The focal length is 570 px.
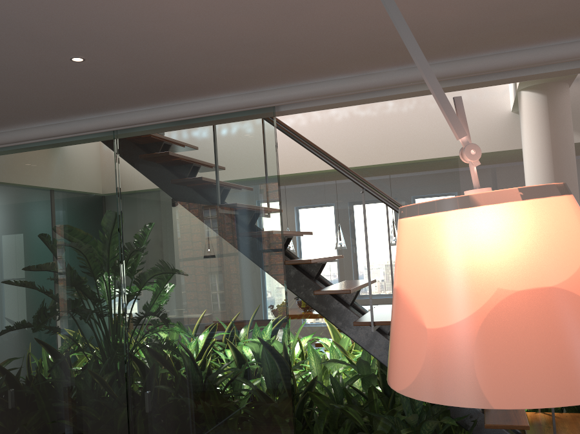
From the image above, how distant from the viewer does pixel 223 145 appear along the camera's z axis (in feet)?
9.50

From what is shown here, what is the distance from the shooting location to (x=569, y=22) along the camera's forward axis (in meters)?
2.13

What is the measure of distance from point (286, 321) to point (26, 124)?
1772 millimetres

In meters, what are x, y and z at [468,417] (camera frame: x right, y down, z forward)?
(0.92, 1.04, 2.96)

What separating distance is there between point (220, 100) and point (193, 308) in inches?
41.7

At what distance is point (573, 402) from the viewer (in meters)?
0.60

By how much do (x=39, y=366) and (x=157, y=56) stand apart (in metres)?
1.98

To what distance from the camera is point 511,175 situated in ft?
29.4

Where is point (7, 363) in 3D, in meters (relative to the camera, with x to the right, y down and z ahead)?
(-1.62, 0.84, 3.27)

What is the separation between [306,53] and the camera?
7.47ft

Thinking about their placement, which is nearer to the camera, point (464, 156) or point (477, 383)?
point (477, 383)

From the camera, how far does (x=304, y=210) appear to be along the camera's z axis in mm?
5334

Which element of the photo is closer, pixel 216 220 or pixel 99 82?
pixel 99 82

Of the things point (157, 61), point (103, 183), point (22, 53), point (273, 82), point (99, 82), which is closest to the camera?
point (22, 53)

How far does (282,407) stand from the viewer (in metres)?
2.75

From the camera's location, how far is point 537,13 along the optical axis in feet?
6.62

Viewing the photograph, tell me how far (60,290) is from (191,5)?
6.60 ft

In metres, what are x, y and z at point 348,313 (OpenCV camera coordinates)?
(0.32, 0.54, 3.18)

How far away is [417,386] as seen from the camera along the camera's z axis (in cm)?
70

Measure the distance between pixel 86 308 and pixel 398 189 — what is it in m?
2.94

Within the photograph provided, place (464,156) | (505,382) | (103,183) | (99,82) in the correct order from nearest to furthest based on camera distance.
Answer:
(505,382) < (464,156) < (99,82) < (103,183)

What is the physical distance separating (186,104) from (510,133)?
2934 millimetres

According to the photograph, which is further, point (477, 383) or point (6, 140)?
point (6, 140)
